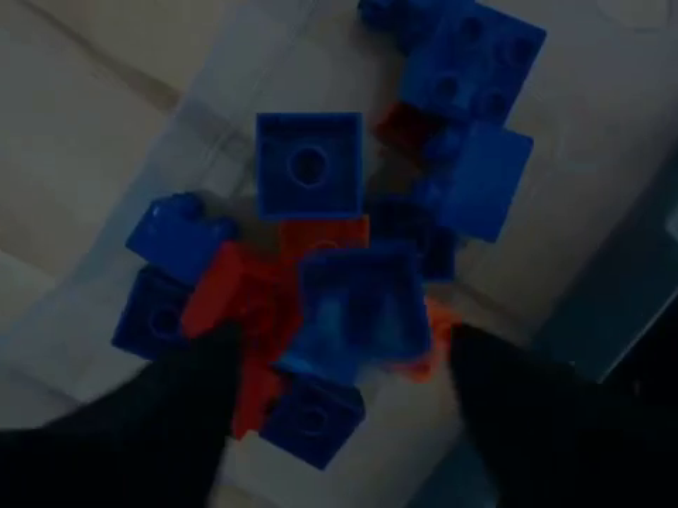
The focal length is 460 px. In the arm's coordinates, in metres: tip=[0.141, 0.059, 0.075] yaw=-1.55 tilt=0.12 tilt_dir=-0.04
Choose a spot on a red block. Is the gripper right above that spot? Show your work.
Red block: at (305, 234)
Going straight down, the gripper lands at: (347, 316)
Error right in the image ≈ -0.011 m
Error up in the image ≈ 0.014 m
Image right, in the arm's axes = (cos(yaw), sin(yaw)) = (cos(-1.55), sin(-1.55)) = (0.021, -1.000)
Image up, in the arm's axes = (-sin(yaw), cos(yaw)) = (1.000, 0.021)
Move = error right × image right + error up × image up = -0.011 × (0.021, -1.000) + 0.014 × (1.000, 0.021) = (0.014, 0.011) m
New position = tip + move = (0.141, 0.059) + (0.014, 0.011) = (0.155, 0.070) m
Distance to move = √(0.014² + 0.011²) = 0.018 m
Lined up (within 0.02 m)? 0.018 < 0.02, so yes
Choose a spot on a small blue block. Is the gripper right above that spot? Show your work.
Small blue block: at (177, 240)
Going straight down, the gripper lands at: (347, 316)
Error right in the image ≈ -0.055 m
Error up in the image ≈ 0.012 m
Image right, in the arm's axes = (cos(yaw), sin(yaw)) = (cos(-1.55), sin(-1.55)) = (0.021, -1.000)
Image up, in the arm's axes = (-sin(yaw), cos(yaw)) = (1.000, 0.021)
Move = error right × image right + error up × image up = -0.055 × (0.021, -1.000) + 0.012 × (1.000, 0.021) = (0.011, 0.055) m
New position = tip + move = (0.141, 0.059) + (0.011, 0.055) = (0.152, 0.114) m
Distance to move = √(0.011² + 0.055²) = 0.056 m
Lined up (within 0.02 m)? 0.056 ≥ 0.02, so no
